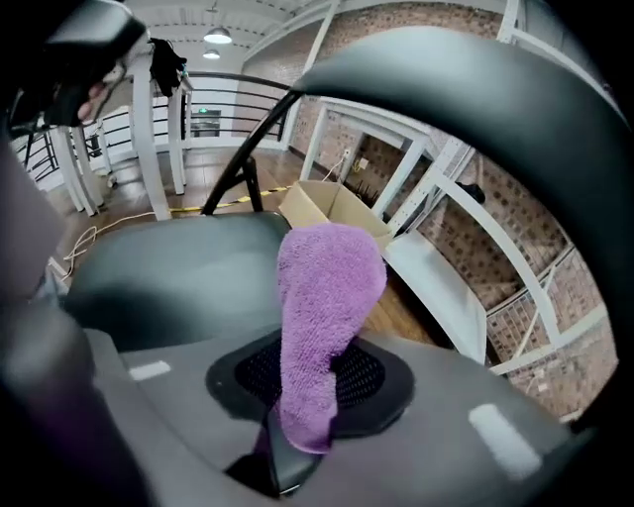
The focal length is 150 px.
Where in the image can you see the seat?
(169, 273)

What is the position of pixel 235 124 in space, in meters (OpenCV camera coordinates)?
(-1.091, -1.765, 1.588)

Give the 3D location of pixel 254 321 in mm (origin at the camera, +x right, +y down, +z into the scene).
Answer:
(-62, 74, 142)

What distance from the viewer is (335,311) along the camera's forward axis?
0.223ft

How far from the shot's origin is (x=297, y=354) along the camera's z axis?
0.223ft

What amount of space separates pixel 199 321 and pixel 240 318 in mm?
42

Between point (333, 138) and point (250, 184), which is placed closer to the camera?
point (250, 184)

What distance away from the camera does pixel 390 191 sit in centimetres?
68.6

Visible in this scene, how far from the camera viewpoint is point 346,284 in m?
0.07

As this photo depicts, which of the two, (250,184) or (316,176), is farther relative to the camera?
(316,176)

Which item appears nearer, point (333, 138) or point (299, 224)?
point (299, 224)

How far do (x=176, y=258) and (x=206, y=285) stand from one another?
0.06 metres

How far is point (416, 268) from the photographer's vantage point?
70.1 centimetres

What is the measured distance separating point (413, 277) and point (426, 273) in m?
0.14

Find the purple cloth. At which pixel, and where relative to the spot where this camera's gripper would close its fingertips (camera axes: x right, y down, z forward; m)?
[322,327], offset (0.011, -0.016, -0.039)

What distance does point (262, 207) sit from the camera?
0.30 meters

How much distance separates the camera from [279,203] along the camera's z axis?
1035mm

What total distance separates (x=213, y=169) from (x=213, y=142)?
37.35 inches

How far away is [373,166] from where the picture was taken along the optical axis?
1.23 meters
